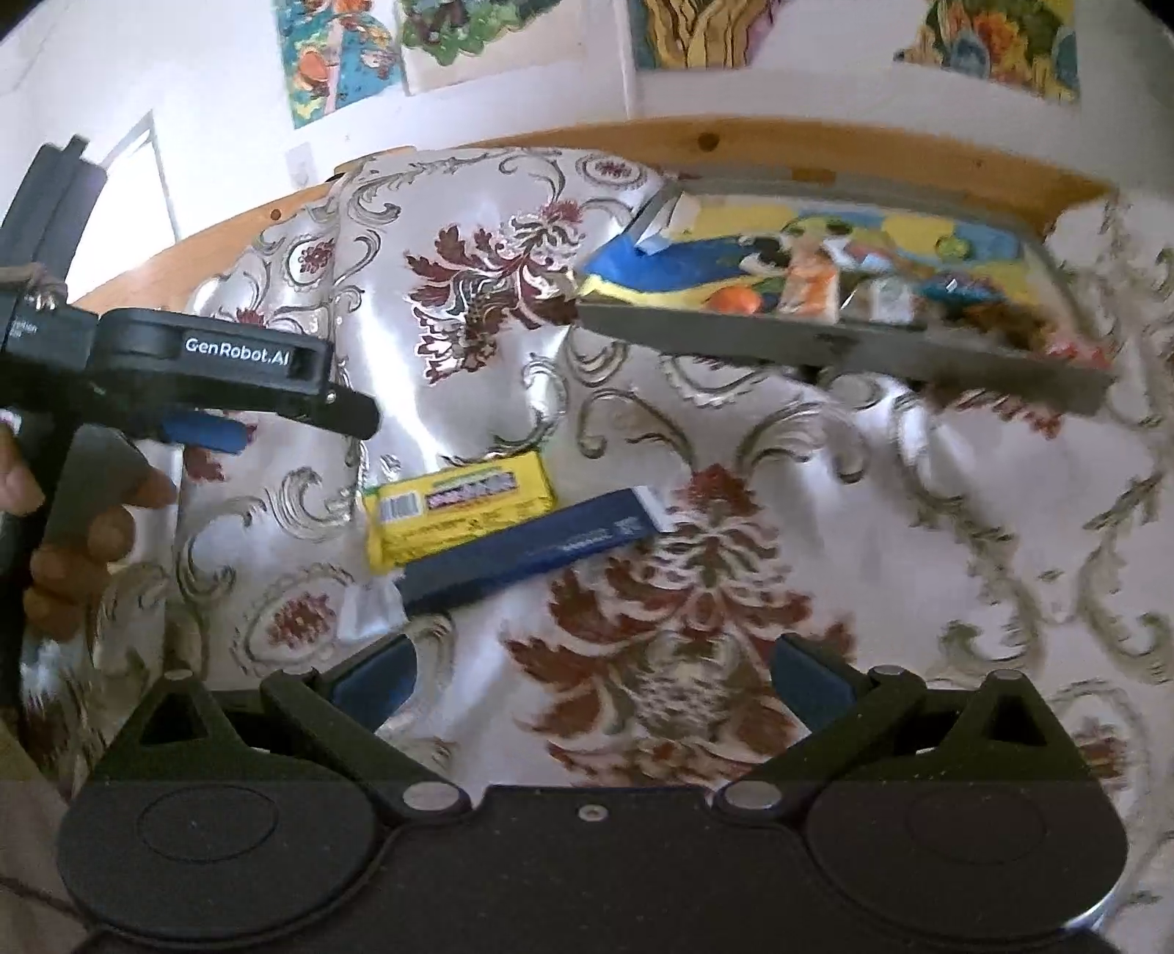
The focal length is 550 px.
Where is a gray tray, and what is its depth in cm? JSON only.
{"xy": [844, 351], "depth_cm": 28.1}
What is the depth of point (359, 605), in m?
0.26
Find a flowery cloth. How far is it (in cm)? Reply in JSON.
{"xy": [844, 529], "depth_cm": 25.7}
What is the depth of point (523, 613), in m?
0.26
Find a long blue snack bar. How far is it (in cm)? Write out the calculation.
Position in the image: (529, 552)
Edges: (401, 597), (659, 505)
Size in the image = √((659 - 401)² + (597 - 505)²) = 274 px
Actual size ≈ 13.7 cm
Depth = focal length · actual size / size in the image = 550 · 13.7 / 274 = 27.5 cm
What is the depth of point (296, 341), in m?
0.14
